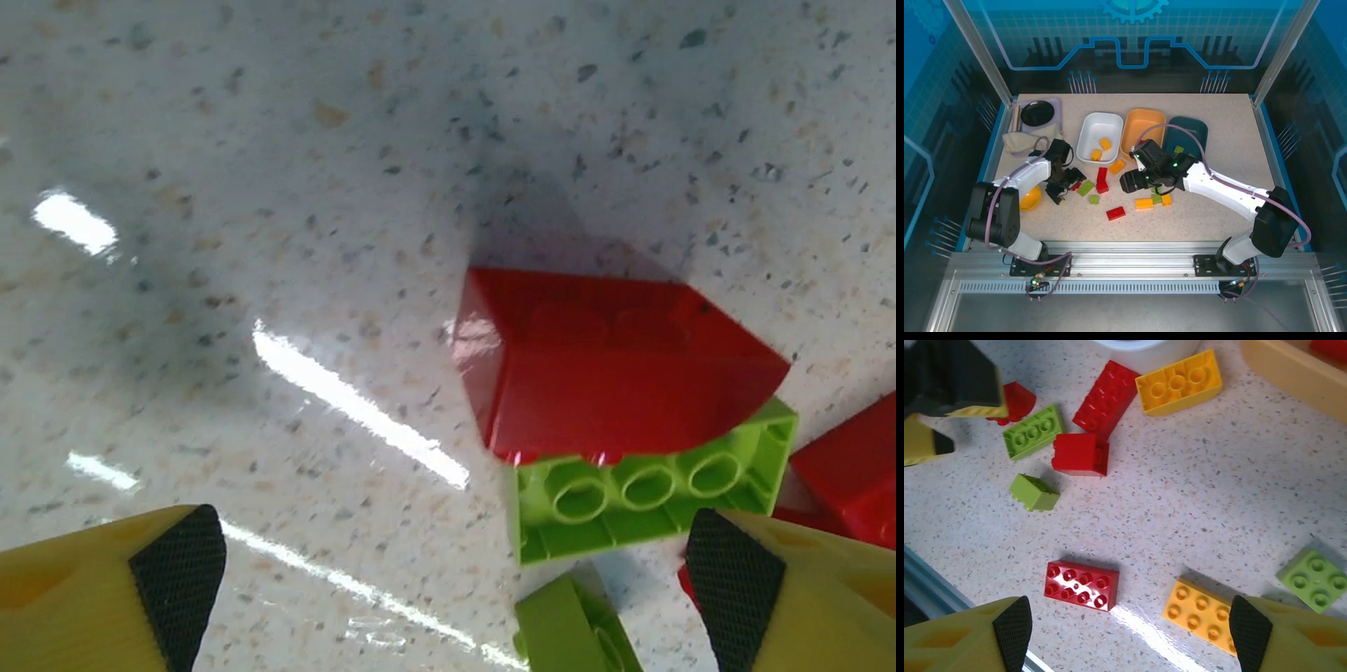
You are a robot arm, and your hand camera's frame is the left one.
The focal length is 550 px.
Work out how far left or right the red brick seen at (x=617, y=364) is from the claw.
24mm right
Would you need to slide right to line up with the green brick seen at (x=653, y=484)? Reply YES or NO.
YES
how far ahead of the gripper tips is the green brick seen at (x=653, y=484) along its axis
approx. 30mm
